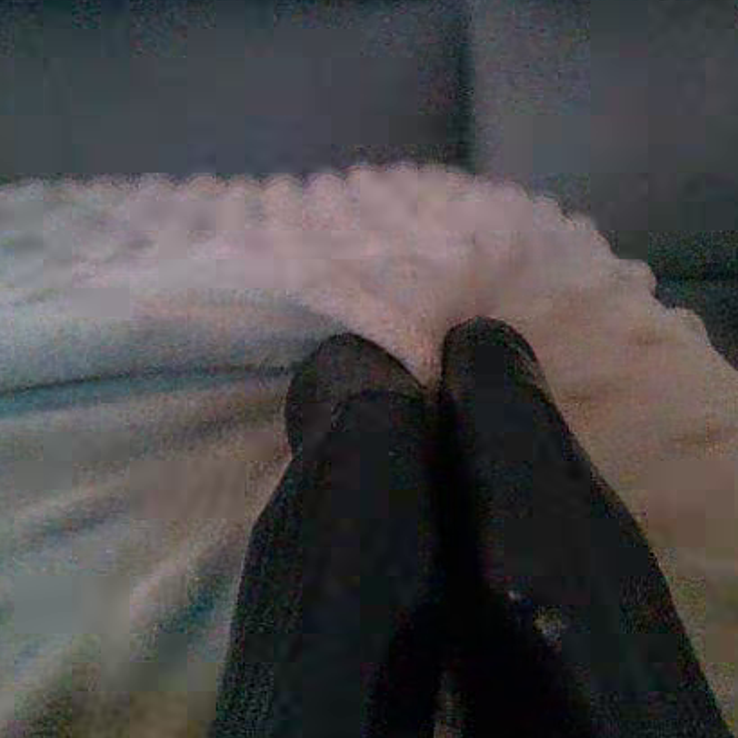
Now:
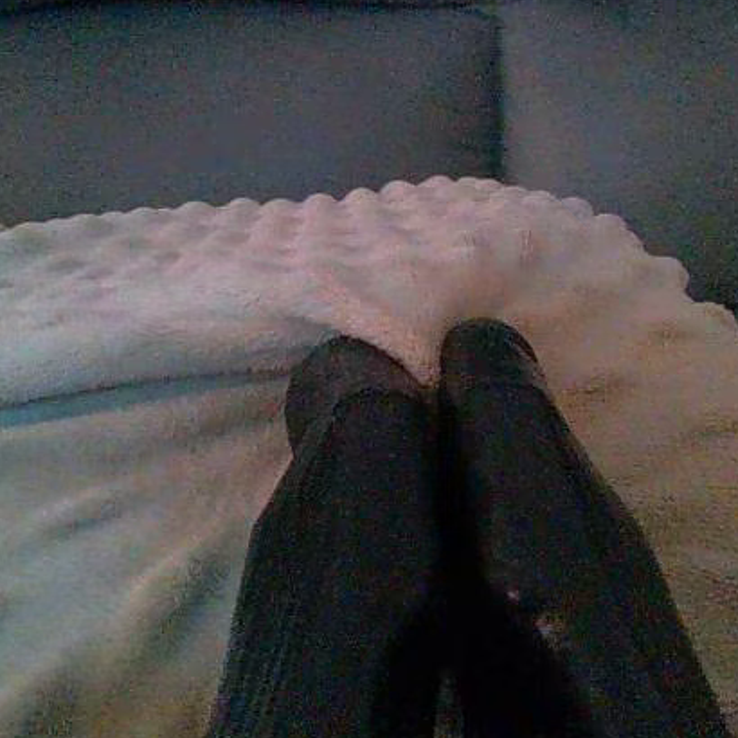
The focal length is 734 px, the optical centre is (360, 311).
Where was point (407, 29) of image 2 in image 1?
[382, 18]
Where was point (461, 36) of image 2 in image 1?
[432, 27]
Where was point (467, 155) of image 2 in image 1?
[434, 138]
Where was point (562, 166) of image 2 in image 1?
[524, 149]
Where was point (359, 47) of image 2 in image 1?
[336, 34]
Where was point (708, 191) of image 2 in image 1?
[656, 174]
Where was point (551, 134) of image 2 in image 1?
[514, 119]
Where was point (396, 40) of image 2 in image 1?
[372, 28]
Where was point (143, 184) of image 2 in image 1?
[129, 158]
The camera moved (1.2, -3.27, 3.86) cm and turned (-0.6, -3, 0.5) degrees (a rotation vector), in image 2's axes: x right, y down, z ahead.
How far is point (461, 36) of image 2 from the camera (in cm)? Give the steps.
Same point in image 1: (432, 27)
Lens distortion: small
Without the rotation = (432, 27) rotated by (0.6, 3, -0.5) degrees = (469, 15)
Disparity in y = 15 - 36 = -21 px
Pixels from centre = 15 - 311 = -296 px
Depth = (focal length * move down - pixels from centre * move ahead) / disparity = (734 * (-3.27) - (-296) * 3.86) / (-21) = (-2400.18 - (-1142.56)) / (-21) = -1257.62 / (-21) = 59.9 cm
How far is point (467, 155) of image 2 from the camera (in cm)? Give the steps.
Same point in image 1: (434, 138)
Lens distortion: small
Without the rotation = (434, 138) rotated by (0.6, 3, -0.5) degrees = (472, 128)
Disparity in y = 128 - 155 = -27 px
Pixels from centre = 128 - 311 = -183 px
Depth = (focal length * move down - pixels from centre * move ahead) / disparity = (734 * (-3.27) - (-183) * 3.86) / (-27) = (-2400.18 - (-706.38)) / (-27) = -1693.8 / (-27) = 62.7 cm
